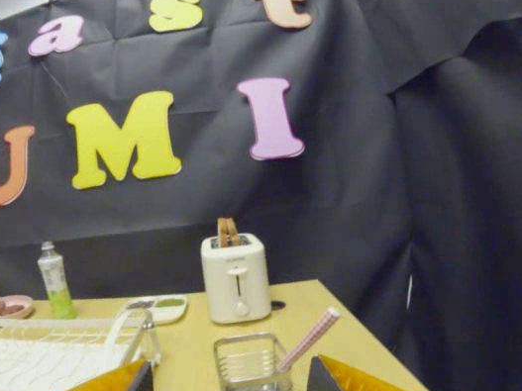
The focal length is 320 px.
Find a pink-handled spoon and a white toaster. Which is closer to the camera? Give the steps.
Pink-handled spoon: pixel (310, 339), depth ~ 25.8 cm
White toaster: pixel (235, 277), depth ~ 58.7 cm
Compare the depths: 25.8 < 58.7
Answer: pink-handled spoon
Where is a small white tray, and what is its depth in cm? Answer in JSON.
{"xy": [158, 308], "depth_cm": 70.2}
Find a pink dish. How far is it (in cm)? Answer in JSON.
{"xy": [5, 307], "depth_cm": 73.3}
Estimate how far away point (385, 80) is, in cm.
76.4
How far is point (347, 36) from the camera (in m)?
0.760
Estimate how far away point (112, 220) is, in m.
0.869
